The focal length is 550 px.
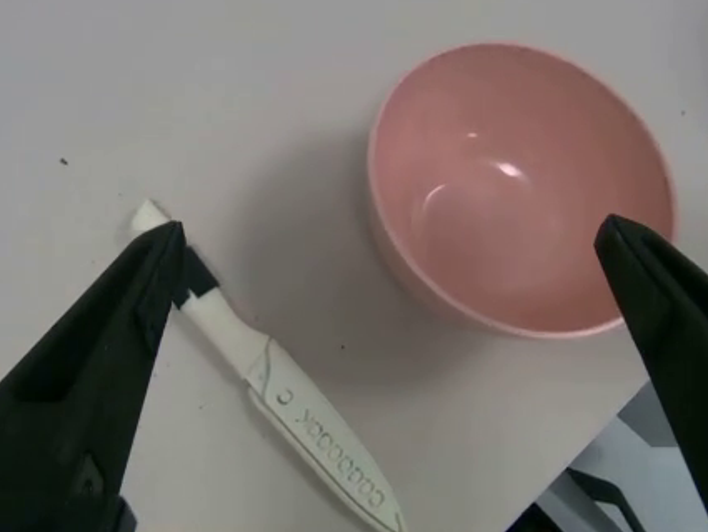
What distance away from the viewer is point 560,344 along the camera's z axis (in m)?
0.302

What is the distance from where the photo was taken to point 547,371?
29.5 centimetres

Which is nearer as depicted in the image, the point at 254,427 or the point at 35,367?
the point at 35,367

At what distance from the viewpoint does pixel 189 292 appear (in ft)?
0.865

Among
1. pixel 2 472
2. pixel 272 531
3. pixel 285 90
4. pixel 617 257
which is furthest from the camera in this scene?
pixel 285 90

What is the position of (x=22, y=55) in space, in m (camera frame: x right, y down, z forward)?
(-0.192, -0.122, 0.313)

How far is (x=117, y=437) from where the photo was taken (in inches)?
3.49

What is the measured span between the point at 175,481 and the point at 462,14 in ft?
1.124

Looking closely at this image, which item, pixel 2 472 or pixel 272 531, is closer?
pixel 2 472

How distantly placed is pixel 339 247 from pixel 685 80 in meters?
0.294

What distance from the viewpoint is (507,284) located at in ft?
0.991

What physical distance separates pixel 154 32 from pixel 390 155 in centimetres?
17.5

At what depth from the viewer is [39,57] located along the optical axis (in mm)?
315

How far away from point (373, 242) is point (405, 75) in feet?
0.298

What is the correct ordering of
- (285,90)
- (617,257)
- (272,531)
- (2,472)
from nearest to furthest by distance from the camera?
1. (2,472)
2. (617,257)
3. (272,531)
4. (285,90)

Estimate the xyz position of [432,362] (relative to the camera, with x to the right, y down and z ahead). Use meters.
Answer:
(0.041, 0.051, 0.286)

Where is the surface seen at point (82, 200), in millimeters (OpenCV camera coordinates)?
(-144, -34, 287)

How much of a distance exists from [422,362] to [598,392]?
0.101m

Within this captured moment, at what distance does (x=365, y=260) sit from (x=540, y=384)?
0.380ft

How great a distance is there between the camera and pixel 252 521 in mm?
245

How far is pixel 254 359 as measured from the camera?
0.261 meters

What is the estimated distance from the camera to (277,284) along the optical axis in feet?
0.943

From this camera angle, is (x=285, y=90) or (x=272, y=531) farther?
(x=285, y=90)
